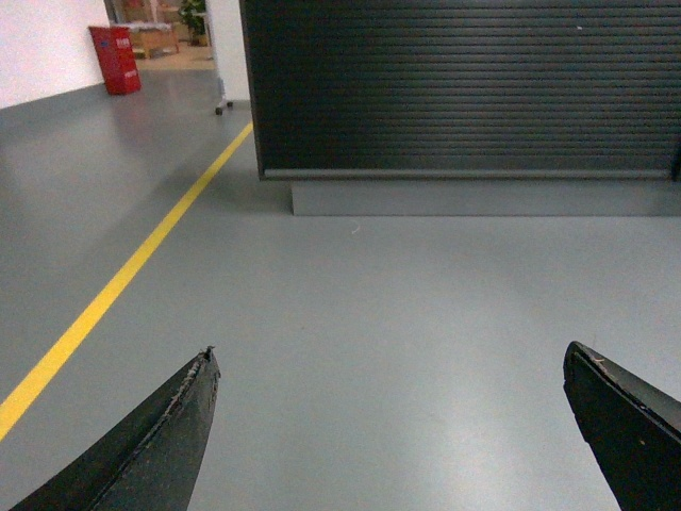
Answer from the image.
- Give me the depth of pixel x=425, y=138. Give it in meters. Answer in JSON.
- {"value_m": 1.32}
- How far off is pixel x=75, y=358 from pixel x=562, y=26 in meters? Answer in JSON.
- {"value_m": 1.50}
- I want to know how far pixel x=550, y=148 is from pixel x=162, y=476. Give it in meters. Answer in JSON.
- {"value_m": 1.46}
- Guess how far pixel x=75, y=358 is from the lens. Give it in meters. Answer in JSON.
- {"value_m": 1.00}
